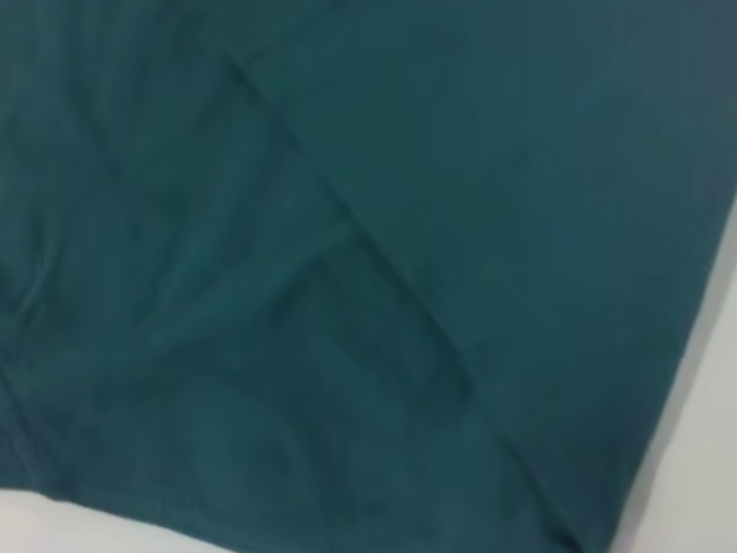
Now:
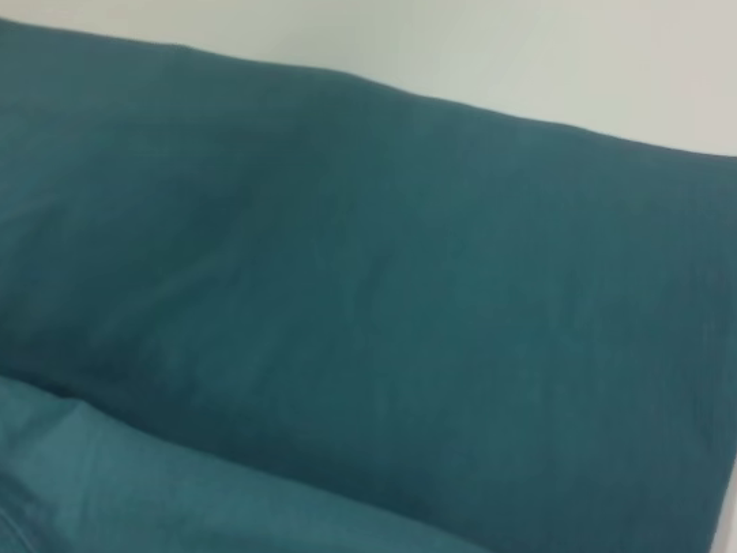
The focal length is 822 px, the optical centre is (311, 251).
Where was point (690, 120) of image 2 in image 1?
out of view
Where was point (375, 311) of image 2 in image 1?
out of view
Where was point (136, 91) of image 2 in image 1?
out of view
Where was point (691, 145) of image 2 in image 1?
out of view
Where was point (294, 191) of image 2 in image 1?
out of view
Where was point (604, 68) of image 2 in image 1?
out of view
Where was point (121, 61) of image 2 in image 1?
out of view
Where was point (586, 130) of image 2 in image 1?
out of view
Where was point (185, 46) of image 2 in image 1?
out of view
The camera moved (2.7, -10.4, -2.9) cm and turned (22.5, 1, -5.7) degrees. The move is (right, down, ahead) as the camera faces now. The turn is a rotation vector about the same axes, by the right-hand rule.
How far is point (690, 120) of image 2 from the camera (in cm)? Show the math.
Match in image 1: out of view, so can't triangulate
Estimated depth ≈ 40.2 cm
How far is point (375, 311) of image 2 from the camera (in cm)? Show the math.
Match in image 1: out of view, so can't triangulate
Estimated depth ≈ 37.2 cm
